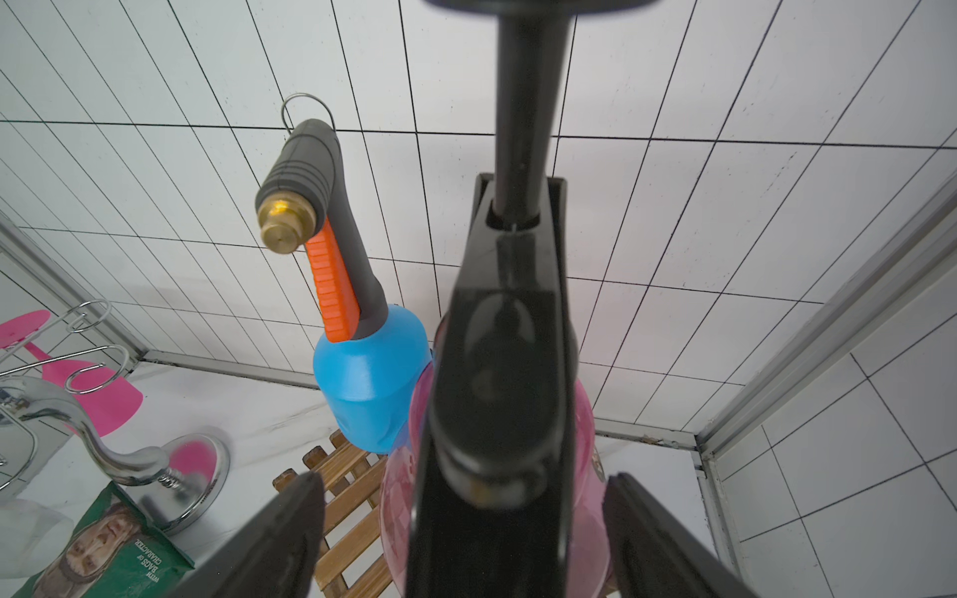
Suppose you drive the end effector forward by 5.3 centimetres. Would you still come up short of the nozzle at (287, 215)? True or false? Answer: True.
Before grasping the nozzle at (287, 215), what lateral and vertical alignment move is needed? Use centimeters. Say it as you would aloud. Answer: Left by seven centimetres, then up by six centimetres.
